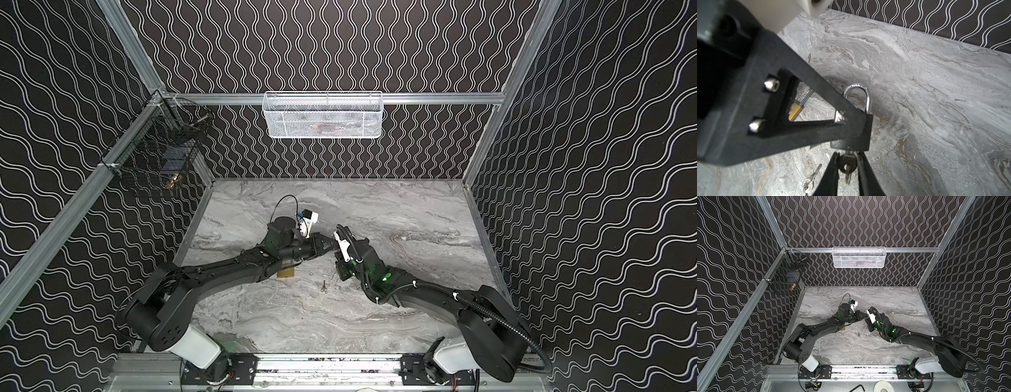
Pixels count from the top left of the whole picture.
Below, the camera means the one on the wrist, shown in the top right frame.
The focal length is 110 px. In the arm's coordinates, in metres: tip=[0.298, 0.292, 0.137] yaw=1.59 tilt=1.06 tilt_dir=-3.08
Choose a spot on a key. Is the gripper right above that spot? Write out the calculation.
Key: pixel (847, 163)
Spot straight below the gripper: (847, 157)
Error right in the picture: about 0.001 m
Error up in the picture: about -0.004 m
Picture right, in the arm's axes = (cos(yaw), sin(yaw)) = (cos(1.59), sin(1.59)) = (-0.019, 1.000)
Picture up, in the arm's axes = (-sin(yaw), cos(yaw)) = (-1.000, -0.019)
Move = error right * picture right + error up * picture up = 0.001 * (-0.019, 1.000) + (-0.004) * (-1.000, -0.019) = (0.004, 0.001) m
Goal = tip + move = (0.298, 0.292) + (0.004, 0.001) = (0.302, 0.293) m
Distance to move = sqrt(0.004^2 + 0.001^2) = 0.004 m
Lined up (within 0.02 m)? 0.004 < 0.02, so yes
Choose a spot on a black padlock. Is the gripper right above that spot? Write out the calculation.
Black padlock: pixel (857, 144)
Spot straight below the gripper: (847, 157)
Error right in the picture: about 0.009 m
Error up in the picture: about 0.008 m
Picture right, in the arm's axes = (cos(yaw), sin(yaw)) = (cos(1.59), sin(1.59)) = (-0.019, 1.000)
Picture up, in the arm's axes = (-sin(yaw), cos(yaw)) = (-1.000, -0.019)
Move = error right * picture right + error up * picture up = 0.009 * (-0.019, 1.000) + 0.008 * (-1.000, -0.019) = (-0.008, 0.009) m
Goal = tip + move = (0.298, 0.292) + (-0.008, 0.009) = (0.290, 0.301) m
Distance to move = sqrt((-0.008)^2 + 0.009^2) = 0.012 m
Lined up (within 0.02 m)? 0.012 < 0.02, so yes
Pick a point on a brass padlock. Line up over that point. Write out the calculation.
Brass padlock: pixel (794, 112)
Spot straight below the gripper: (847, 157)
Error right in the picture: about -0.130 m
Error up in the picture: about 0.102 m
Picture right, in the arm's axes = (cos(yaw), sin(yaw)) = (cos(1.59), sin(1.59)) = (-0.019, 1.000)
Picture up, in the arm's axes = (-sin(yaw), cos(yaw)) = (-1.000, -0.019)
Move = error right * picture right + error up * picture up = -0.130 * (-0.019, 1.000) + 0.102 * (-1.000, -0.019) = (-0.100, -0.132) m
Goal = tip + move = (0.298, 0.292) + (-0.100, -0.132) = (0.198, 0.160) m
Distance to move = sqrt((-0.100)^2 + (-0.132)^2) = 0.166 m
Lined up before the move (within 0.02 m)? 0.166 >= 0.02, so no
